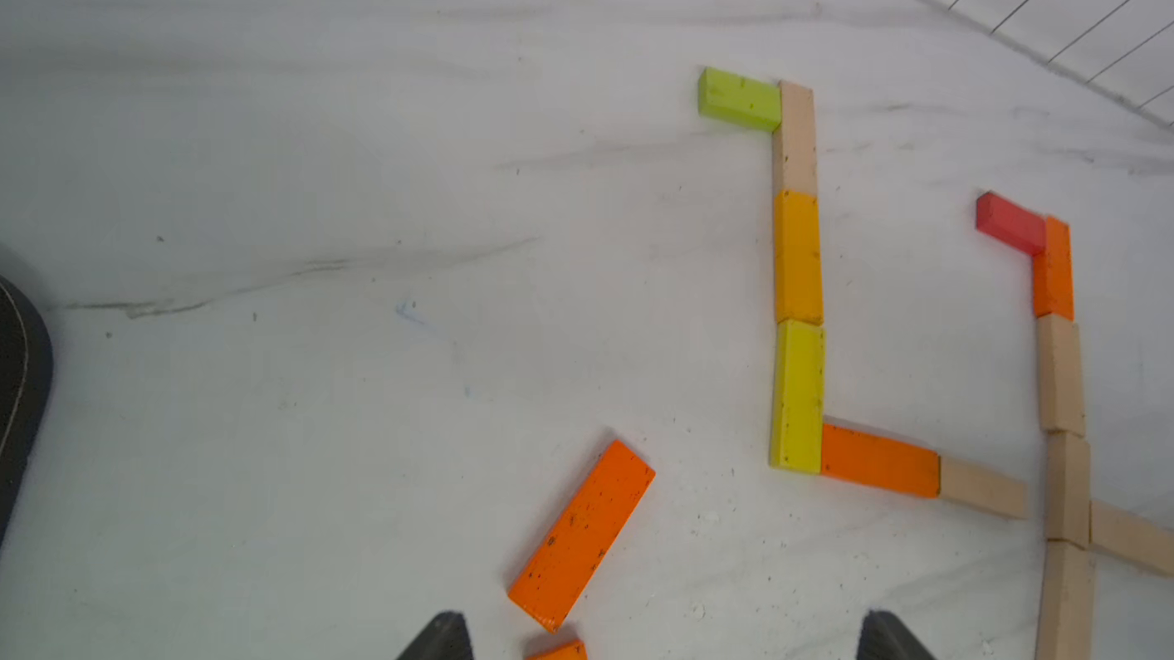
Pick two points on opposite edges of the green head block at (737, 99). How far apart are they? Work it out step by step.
Actual span ≈ 6.2 cm
Opposite edges: (698, 89), (781, 111)
Span in pixels = √((781 - 698)² + (111 - 89)²) = 86 px
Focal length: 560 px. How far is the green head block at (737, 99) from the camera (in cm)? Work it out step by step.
Depth = focal length × actual span / span in pixels = 560 × 6.2 / 86 = 40.4 cm
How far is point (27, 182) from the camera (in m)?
0.258
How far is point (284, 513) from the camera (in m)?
0.257
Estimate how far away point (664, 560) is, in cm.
30.8
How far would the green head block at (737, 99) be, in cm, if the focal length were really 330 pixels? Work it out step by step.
Depth = focal length × actual span / span in pixels = 330 × 6.2 / 86 = 23.8 cm
